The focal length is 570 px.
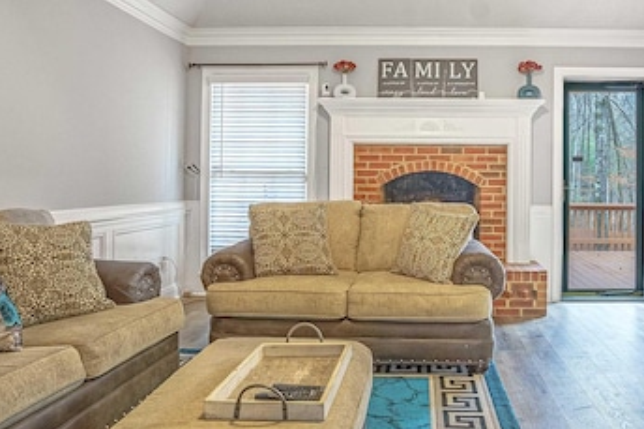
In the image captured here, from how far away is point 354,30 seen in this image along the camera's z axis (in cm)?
519

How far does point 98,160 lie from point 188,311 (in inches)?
58.1

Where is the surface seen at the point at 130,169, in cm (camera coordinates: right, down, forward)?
(-144, -36, 471)

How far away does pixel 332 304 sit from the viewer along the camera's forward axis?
3314mm

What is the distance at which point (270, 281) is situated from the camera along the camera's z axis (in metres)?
3.49

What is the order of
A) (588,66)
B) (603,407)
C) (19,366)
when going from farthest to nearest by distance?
(588,66), (603,407), (19,366)

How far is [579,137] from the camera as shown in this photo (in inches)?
227

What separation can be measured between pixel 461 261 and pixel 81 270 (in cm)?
197

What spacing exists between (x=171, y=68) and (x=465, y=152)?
2718mm

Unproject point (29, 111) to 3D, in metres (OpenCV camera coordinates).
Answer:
(-1.66, -0.61, 3.62)

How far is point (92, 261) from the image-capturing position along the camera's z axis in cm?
305

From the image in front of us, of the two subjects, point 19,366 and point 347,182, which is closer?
point 19,366

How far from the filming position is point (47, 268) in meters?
2.78

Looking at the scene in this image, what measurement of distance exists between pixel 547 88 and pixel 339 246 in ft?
8.45

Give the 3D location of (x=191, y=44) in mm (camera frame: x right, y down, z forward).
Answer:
(-1180, -1601, 5528)

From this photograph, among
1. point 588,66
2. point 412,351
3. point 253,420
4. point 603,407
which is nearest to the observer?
point 253,420

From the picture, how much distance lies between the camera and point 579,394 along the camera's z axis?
2.91 m

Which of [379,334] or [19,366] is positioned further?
[379,334]

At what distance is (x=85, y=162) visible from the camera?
13.7ft

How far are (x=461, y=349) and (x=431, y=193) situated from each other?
2.22 m

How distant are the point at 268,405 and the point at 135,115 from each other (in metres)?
3.60

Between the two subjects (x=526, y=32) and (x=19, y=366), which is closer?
(x=19, y=366)

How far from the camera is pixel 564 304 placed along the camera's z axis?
4980 millimetres
